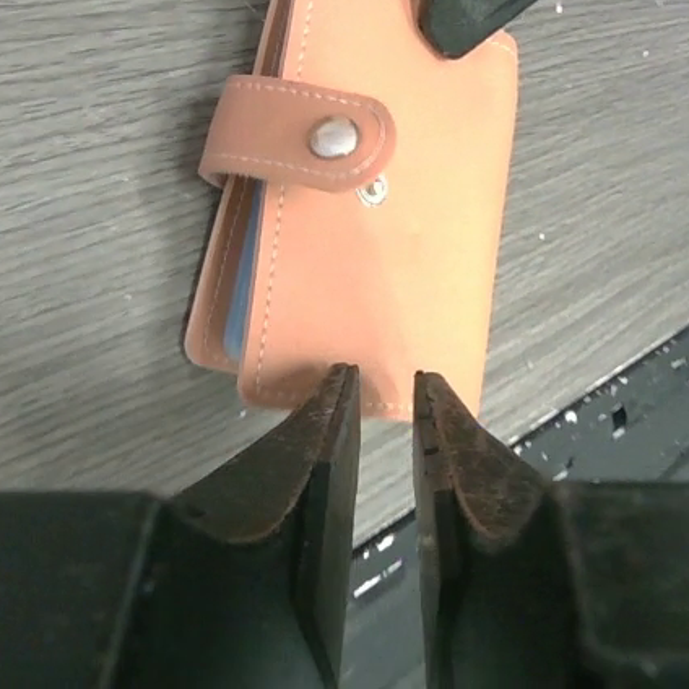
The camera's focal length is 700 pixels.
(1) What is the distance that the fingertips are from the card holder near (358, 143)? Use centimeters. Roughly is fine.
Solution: 5
